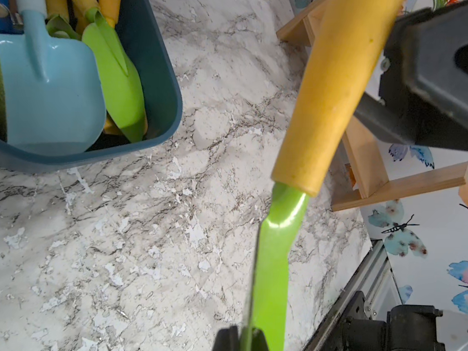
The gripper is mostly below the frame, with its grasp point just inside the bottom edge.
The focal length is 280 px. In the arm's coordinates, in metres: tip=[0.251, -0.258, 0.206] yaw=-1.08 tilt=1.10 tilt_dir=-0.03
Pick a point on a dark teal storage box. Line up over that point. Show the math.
Dark teal storage box: at (138, 31)
Spot straight below the gripper: (62, 327)
Error right in the image ≈ -0.003 m
Error up in the image ≈ 0.251 m
Image right, in the arm's axes = (cos(yaw), sin(yaw)) = (cos(-1.08), sin(-1.08)) = (0.471, -0.882)
Image up, in the arm's axes = (-sin(yaw), cos(yaw)) = (0.882, 0.471)
Move = error right × image right + error up × image up = -0.003 × (0.471, -0.882) + 0.251 × (0.882, 0.471) = (0.220, 0.121) m
Goal = tip + move = (0.251, -0.258) + (0.220, 0.121) = (0.471, -0.137) m
Length of the move = √(0.220² + 0.121²) = 0.251 m
Already lined up (within 0.02 m)? 0.251 ≥ 0.02, so no
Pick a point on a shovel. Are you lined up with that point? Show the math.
Shovel: at (54, 96)
Spot straight below the gripper: (62, 327)
Error right in the image ≈ -0.054 m
Error up in the image ≈ 0.146 m
Image right, in the arm's axes = (cos(yaw), sin(yaw)) = (cos(-1.08), sin(-1.08)) = (0.471, -0.882)
Image up, in the arm's axes = (-sin(yaw), cos(yaw)) = (0.882, 0.471)
Move = error right × image right + error up × image up = -0.054 × (0.471, -0.882) + 0.146 × (0.882, 0.471) = (0.103, 0.116) m
Goal = tip + move = (0.251, -0.258) + (0.103, 0.116) = (0.354, -0.142) m
Length of the move = √(0.103² + 0.116²) = 0.155 m
Lined up (within 0.02 m)? 0.155 ≥ 0.02, so no
